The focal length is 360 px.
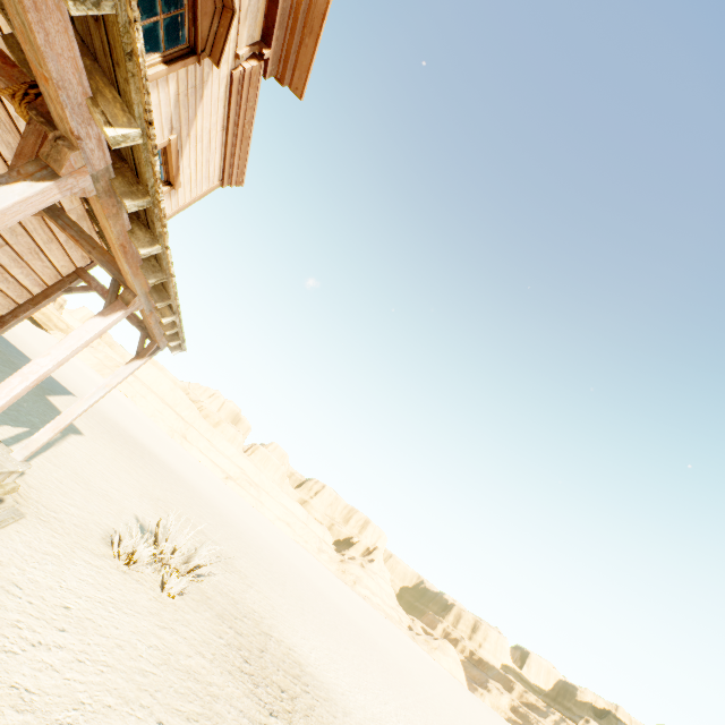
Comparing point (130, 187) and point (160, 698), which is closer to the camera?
point (130, 187)

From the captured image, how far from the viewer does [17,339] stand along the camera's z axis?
27.2 m

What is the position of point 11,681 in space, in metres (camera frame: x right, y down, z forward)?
(-2.83, 2.58, 2.93)

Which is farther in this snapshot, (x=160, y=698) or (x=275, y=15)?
(x=275, y=15)

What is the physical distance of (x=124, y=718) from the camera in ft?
11.3

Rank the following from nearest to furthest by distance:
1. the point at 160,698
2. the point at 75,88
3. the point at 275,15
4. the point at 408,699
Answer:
the point at 75,88, the point at 160,698, the point at 275,15, the point at 408,699

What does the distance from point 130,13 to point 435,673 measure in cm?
6576

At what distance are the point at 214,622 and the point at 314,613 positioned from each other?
1236 centimetres

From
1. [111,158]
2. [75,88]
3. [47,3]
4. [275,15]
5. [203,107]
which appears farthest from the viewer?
[203,107]

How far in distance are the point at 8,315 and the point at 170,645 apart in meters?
5.76

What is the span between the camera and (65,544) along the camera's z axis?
18.1ft

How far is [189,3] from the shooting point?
4.43m

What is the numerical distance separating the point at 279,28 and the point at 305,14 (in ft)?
1.47

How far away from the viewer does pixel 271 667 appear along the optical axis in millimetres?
7293

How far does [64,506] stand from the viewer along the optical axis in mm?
6684

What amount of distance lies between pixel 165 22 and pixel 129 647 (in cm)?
779

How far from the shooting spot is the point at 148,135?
2.22 metres

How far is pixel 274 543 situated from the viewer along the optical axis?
131ft

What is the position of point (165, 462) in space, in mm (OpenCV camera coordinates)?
(-15427, 7869, 28453)

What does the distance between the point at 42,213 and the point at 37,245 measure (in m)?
1.31

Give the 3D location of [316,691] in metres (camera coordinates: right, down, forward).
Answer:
(-1.02, 7.29, 8.03)

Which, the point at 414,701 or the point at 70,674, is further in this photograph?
the point at 414,701

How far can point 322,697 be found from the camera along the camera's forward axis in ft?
26.2
